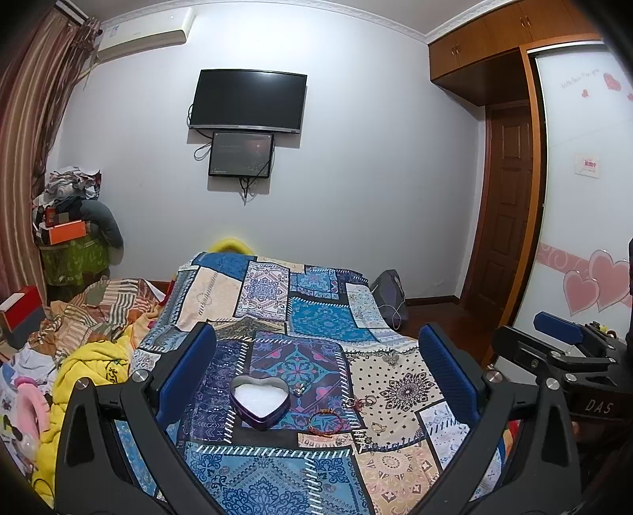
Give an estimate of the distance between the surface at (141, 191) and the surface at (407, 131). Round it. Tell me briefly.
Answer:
Roughly 2.0 m in a straight line.
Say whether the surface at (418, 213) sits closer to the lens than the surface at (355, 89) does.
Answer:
No
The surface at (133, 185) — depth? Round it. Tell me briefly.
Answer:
Depth: 1.3 m.
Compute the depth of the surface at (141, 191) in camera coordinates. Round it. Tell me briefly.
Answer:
Approximately 1.3 m.
